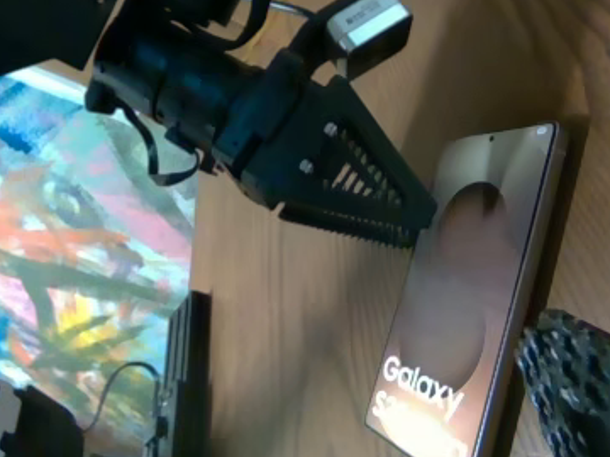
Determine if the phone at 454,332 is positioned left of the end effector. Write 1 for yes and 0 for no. 0
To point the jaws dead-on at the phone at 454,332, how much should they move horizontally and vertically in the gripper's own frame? 99 mm right, 98 mm down.
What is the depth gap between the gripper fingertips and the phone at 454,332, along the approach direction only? About 124 mm.
